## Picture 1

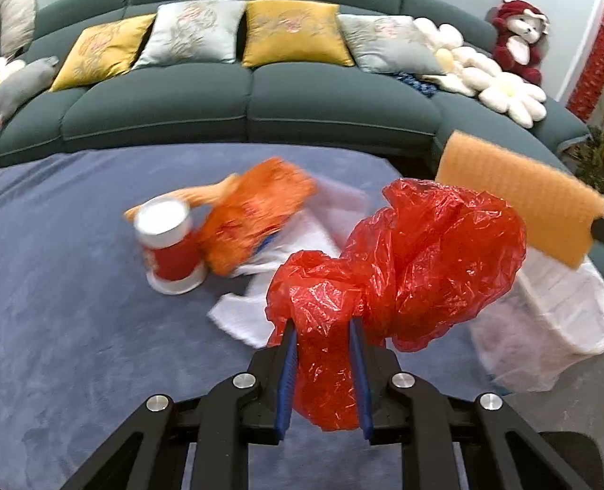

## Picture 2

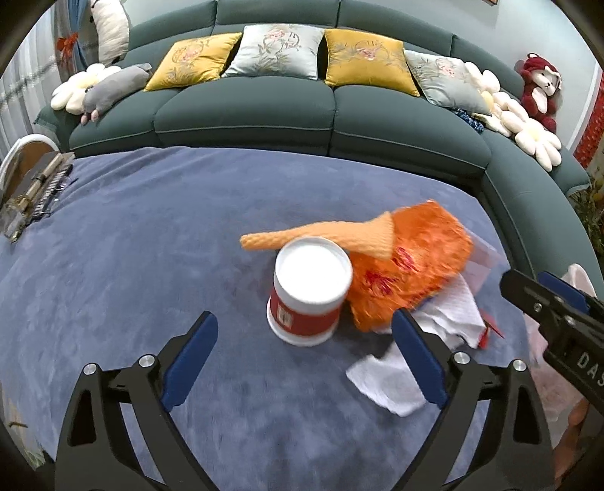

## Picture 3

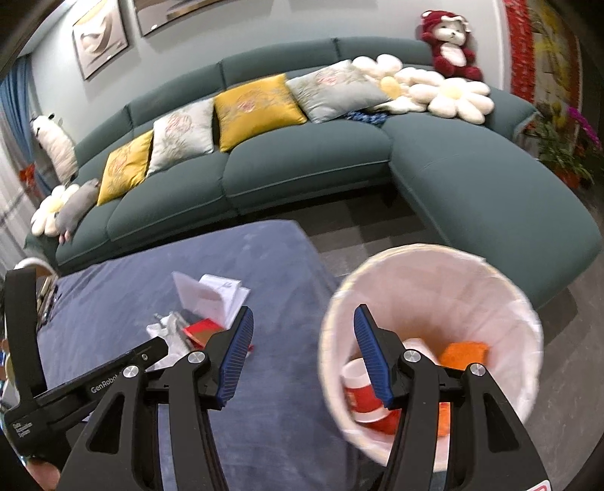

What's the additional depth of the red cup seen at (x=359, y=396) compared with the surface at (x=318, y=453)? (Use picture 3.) Depth difference is 6.8 centimeters.
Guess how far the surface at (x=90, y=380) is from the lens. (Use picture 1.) 20.7 centimeters from the camera.
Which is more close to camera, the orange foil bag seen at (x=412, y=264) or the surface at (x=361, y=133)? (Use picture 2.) The orange foil bag seen at (x=412, y=264) is closest.
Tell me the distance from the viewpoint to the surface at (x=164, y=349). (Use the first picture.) About 24.6 centimeters from the camera.
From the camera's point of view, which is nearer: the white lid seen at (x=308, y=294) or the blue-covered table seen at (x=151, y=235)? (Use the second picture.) The white lid is the nearer one.
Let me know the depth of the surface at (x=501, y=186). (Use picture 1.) Its depth is about 16.2 centimeters.
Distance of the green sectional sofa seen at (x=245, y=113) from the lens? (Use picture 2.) Estimated at 69.6 centimeters.
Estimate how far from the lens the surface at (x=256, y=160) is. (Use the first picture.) That's 45.8 centimeters.
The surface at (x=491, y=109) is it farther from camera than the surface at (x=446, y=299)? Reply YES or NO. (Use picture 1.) YES
